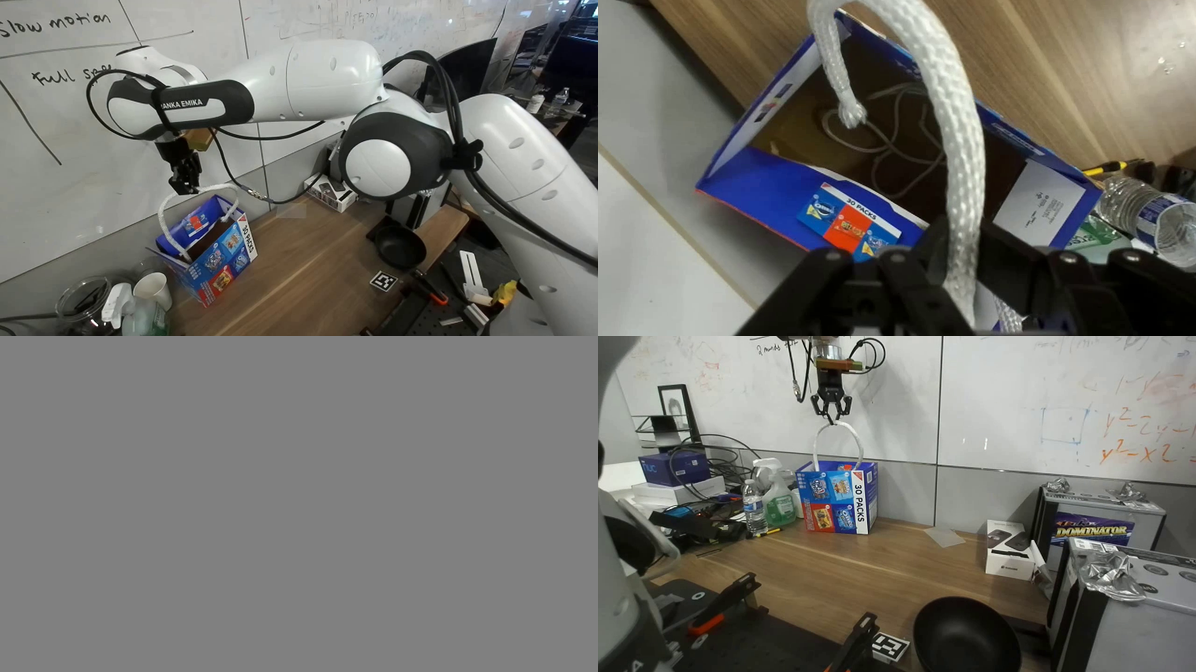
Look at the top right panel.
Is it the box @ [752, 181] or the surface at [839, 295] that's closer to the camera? surface at [839, 295]
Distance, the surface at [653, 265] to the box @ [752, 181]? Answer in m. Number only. 0.097
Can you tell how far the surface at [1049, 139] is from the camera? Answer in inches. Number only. 21.6
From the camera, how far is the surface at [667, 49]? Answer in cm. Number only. 50.4
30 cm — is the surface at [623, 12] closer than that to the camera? no
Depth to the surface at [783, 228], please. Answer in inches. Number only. 12.7
